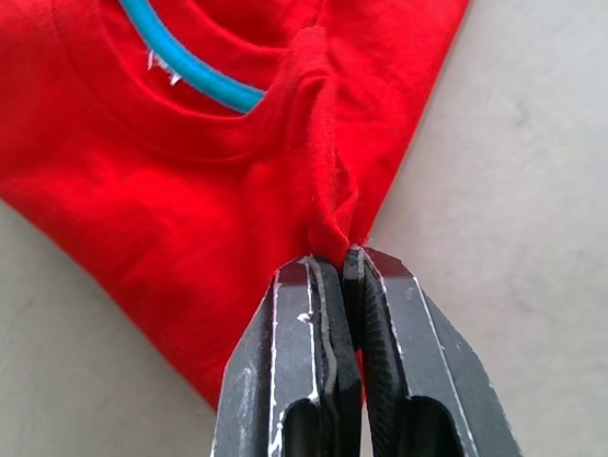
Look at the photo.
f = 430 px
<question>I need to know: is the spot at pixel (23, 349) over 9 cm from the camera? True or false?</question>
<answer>True.</answer>
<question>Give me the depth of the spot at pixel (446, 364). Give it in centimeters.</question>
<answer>About 6.3 cm.</answer>
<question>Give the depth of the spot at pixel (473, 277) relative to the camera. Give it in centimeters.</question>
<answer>About 13.1 cm.</answer>
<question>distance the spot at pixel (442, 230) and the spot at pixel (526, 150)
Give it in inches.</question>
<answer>About 1.6 in.</answer>
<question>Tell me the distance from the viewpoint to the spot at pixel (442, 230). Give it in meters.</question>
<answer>About 0.136 m.</answer>
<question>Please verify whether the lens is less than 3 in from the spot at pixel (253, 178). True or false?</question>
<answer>False.</answer>
